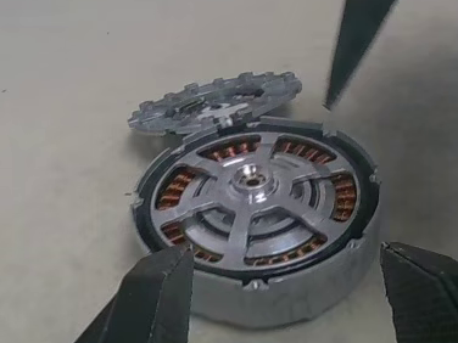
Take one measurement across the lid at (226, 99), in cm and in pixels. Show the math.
Real size ≈ 9.2 cm
Endpoints: (128, 123), (300, 82)
Size in pixels = sqrt((300 - 128)^2 + (123 - 82)^2) = 177 px
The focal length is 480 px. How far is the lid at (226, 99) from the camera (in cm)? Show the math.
Distance from the camera = focal length * real size / size in pixels = 480 * 9.2 / 177 = 24.9 cm
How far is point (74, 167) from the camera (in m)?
0.263
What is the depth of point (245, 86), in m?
0.257
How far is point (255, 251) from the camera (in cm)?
16.7
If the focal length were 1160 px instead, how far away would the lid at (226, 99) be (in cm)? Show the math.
Distance from the camera = focal length * real size / size in pixels = 1160 * 9.2 / 177 = 60.3 cm
